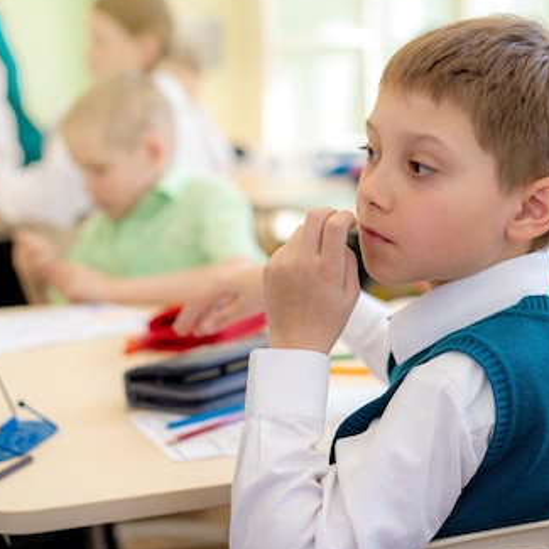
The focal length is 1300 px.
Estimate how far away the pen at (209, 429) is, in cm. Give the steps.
Opposite edges: (166, 442), (243, 414)
Physical span across the view ≈ 10.3 cm
Span in pixels = √((243 − 166)² + (442 − 414)²) = 82 px
Depth = focal length × physical span / span in pixels = 1300 × 10.3 / 82 = 163.3 cm
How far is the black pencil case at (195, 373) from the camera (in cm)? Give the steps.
Opposite edges: (123, 379), (266, 344)
Physical span across the view ≈ 19.2 cm
Span in pixels = √((266 − 123)² + (379 − 344)²) = 147 px
Depth = focal length × physical span / span in pixels = 1300 × 19.2 / 147 = 169.8 cm
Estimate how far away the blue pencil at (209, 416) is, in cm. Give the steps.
Opposite edges: (166, 426), (244, 406)
Physical span across the view ≈ 10.3 cm
Span in pixels = √((244 − 166)² + (426 − 406)²) = 81 px
Depth = focal length × physical span / span in pixels = 1300 × 10.3 / 81 = 165.3 cm
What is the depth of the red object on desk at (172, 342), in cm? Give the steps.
Opposite edges: (131, 338), (261, 331)
Physical span across the view ≈ 20.2 cm
Span in pixels = √((261 − 131)² + (338 − 331)²) = 130 px
Depth = focal length × physical span / span in pixels = 1300 × 20.2 / 130 = 202.0 cm
